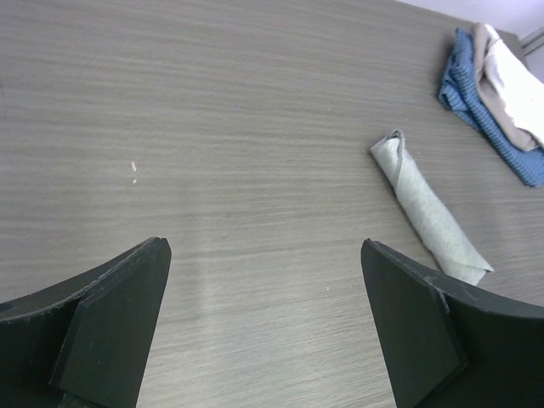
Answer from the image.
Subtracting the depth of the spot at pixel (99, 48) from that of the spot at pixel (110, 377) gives -0.305 m.
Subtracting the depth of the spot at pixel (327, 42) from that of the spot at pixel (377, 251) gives -0.418 m.
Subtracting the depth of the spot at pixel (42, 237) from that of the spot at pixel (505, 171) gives 0.306 m.
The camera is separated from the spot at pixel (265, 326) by 0.380 m.
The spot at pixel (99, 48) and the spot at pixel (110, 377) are 0.421 m apart.
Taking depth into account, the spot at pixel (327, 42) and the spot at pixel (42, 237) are 0.492 m apart.
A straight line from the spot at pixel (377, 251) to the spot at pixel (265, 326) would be 0.282 m long.
